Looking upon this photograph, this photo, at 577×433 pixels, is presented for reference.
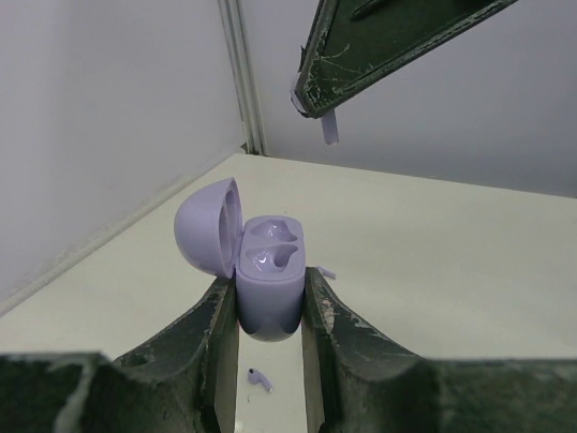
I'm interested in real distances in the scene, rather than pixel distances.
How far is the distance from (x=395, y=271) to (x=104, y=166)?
0.484 metres

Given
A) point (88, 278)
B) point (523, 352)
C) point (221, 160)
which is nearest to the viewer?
point (523, 352)

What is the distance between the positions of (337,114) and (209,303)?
0.790 m

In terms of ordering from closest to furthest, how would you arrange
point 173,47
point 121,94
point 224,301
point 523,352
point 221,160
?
point 224,301, point 523,352, point 121,94, point 173,47, point 221,160

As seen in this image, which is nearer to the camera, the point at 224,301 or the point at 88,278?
the point at 224,301

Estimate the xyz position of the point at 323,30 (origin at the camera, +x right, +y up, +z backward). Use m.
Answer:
(0.012, 0.067, -0.150)

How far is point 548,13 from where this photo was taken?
23.54 inches

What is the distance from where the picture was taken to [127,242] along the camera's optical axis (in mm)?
687

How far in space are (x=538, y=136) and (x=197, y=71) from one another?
618 millimetres

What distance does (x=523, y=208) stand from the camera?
24.83 inches

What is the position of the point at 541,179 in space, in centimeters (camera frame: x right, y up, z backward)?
(43.0, 6.3, -71.8)

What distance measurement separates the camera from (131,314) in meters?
0.540

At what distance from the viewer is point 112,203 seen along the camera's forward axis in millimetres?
703

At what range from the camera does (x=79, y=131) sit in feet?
2.063

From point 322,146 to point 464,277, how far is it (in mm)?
474

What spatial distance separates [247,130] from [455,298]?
634mm

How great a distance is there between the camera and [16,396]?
32mm

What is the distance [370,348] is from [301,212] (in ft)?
2.046

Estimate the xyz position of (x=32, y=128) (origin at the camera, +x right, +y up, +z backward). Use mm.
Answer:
(-354, 123, -567)

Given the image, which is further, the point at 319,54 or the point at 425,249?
the point at 425,249

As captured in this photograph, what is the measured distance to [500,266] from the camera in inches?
20.95

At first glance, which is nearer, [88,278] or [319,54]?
[319,54]

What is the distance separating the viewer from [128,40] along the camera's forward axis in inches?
26.38
